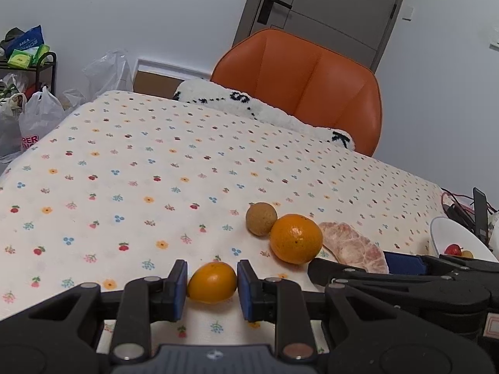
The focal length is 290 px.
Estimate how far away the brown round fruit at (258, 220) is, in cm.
23.0
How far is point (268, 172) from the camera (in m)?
0.319
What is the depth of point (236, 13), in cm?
133.2
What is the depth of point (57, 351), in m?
0.054
